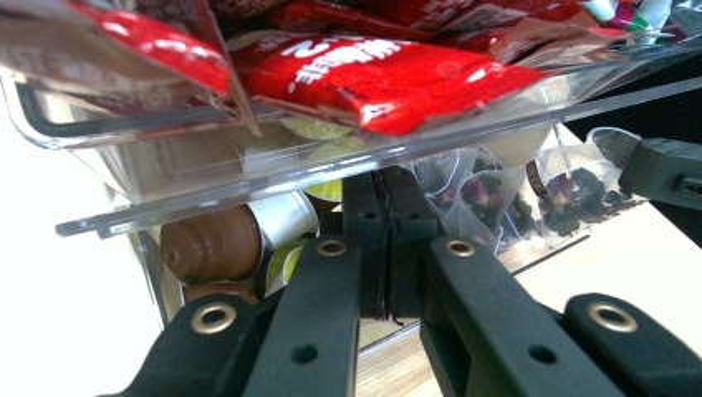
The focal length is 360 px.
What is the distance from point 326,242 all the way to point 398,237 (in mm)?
16

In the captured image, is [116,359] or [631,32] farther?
[116,359]

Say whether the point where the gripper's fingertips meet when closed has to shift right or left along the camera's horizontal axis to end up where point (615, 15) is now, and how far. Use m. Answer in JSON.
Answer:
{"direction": "right", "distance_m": 0.099}

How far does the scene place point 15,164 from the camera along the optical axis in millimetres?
266

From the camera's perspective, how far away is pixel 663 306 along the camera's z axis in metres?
0.32

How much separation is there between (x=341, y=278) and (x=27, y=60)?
52mm

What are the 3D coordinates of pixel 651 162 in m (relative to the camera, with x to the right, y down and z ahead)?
(0.134, -0.016, 0.158)

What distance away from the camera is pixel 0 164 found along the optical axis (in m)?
0.26

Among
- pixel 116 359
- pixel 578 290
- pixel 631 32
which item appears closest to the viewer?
pixel 631 32

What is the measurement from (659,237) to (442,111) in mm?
461

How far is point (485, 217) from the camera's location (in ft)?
0.79

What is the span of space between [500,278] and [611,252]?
35.7cm

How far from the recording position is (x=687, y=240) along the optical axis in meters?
0.37

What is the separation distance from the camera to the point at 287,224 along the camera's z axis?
189 mm

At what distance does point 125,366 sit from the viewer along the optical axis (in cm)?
20.7

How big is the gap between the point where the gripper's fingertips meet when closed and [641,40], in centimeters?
13.2

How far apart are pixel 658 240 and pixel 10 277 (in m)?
0.54

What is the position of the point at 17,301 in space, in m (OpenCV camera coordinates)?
(-0.201, 0.062, 0.215)

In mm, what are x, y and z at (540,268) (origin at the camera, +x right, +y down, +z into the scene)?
(166, 62, 314)

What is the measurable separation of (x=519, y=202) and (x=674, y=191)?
3.58 inches

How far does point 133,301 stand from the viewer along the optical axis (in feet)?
0.75

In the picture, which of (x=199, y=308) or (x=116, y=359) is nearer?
(x=199, y=308)

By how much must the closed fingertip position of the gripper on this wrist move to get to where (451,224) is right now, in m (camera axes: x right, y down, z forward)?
(0.055, 0.014, 0.121)

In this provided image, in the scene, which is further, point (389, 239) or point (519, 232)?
point (519, 232)

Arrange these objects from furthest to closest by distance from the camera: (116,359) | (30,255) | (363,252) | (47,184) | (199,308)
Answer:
1. (47,184)
2. (30,255)
3. (116,359)
4. (363,252)
5. (199,308)

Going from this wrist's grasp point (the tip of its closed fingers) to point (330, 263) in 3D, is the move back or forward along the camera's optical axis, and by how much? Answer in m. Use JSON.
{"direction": "back", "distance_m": 0.041}

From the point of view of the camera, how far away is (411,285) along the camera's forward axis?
0.08 metres
